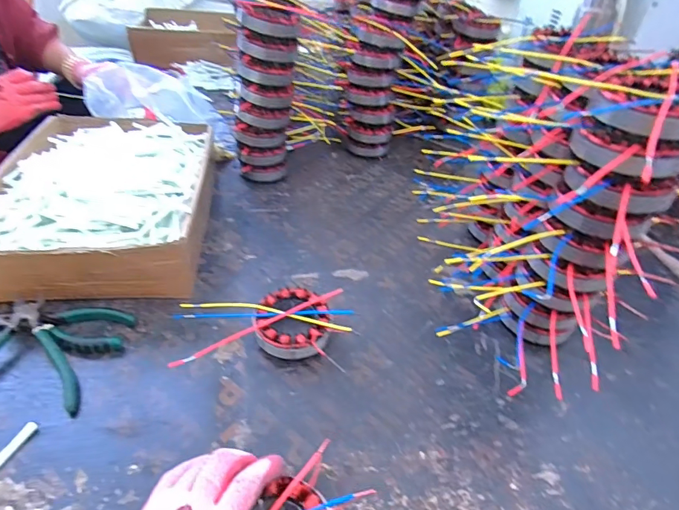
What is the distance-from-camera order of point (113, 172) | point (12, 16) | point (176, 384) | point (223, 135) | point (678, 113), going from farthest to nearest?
point (12, 16) > point (223, 135) > point (113, 172) > point (176, 384) > point (678, 113)

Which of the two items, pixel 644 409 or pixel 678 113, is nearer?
pixel 678 113

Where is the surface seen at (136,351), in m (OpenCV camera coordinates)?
(-0.219, 0.104, 0.457)

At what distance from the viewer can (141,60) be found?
1.043m

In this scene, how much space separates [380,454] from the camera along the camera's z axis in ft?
1.301

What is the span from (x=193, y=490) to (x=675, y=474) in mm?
433

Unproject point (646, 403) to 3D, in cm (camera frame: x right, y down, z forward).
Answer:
(33.2, 16.0, 45.9)

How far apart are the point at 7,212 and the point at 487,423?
1.886 feet

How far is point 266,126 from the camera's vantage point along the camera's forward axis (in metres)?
0.658

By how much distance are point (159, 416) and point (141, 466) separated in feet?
0.151

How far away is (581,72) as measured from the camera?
408 millimetres

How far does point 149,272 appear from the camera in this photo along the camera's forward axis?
47.3 cm

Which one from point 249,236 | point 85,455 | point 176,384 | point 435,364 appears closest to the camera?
point 85,455

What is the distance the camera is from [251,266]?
0.578m

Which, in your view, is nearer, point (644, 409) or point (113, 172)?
point (644, 409)

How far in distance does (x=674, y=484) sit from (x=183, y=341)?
50.4 centimetres

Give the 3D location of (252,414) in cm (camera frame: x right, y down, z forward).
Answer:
(-8.6, 15.7, 41.7)

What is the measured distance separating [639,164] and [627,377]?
10.36 inches

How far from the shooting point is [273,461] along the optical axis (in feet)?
1.042

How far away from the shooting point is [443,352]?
1.616ft

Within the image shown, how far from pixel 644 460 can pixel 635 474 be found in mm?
22

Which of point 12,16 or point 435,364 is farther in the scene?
point 12,16

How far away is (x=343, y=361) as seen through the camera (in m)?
0.464
